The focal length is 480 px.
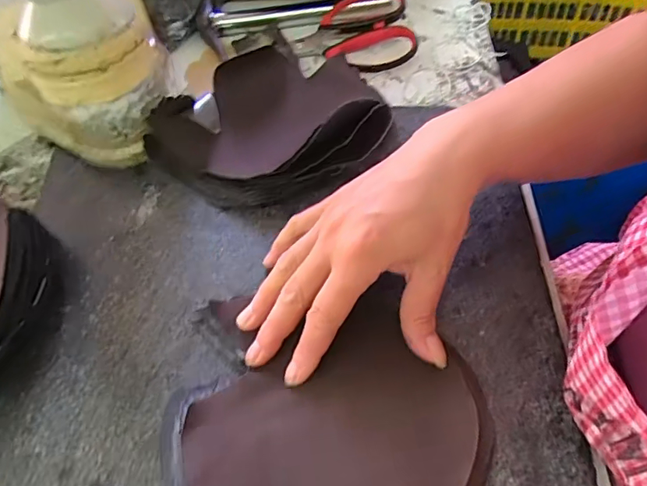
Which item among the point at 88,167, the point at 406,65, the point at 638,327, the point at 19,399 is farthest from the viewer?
the point at 406,65

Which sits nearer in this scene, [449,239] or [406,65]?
[449,239]

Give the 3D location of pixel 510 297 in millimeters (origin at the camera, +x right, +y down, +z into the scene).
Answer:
(129, 38, 333)

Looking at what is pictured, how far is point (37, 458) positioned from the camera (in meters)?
0.293

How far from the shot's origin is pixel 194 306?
13.51 inches

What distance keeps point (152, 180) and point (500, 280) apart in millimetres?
292

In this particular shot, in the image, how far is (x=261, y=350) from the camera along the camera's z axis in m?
0.299

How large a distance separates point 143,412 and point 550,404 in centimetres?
25.4

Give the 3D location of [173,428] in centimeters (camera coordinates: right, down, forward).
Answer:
(-8.7, 10.7, 27.4)

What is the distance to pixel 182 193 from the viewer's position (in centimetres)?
39.5

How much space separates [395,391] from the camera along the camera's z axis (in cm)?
28.8

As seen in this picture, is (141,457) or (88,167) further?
(88,167)

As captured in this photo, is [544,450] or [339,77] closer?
[544,450]

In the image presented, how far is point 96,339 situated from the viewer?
332mm

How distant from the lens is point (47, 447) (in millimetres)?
296

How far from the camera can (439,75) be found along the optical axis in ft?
1.559

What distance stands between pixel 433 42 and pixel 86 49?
1.090ft

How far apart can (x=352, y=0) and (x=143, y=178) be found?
29.4 centimetres

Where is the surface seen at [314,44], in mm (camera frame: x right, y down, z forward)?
(-10, -208, 502)

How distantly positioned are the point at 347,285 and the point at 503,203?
0.167 m

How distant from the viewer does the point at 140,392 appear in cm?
31.1

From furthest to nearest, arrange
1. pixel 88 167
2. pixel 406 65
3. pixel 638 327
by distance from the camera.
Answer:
pixel 406 65 > pixel 88 167 > pixel 638 327

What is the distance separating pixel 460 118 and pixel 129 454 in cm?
29.1
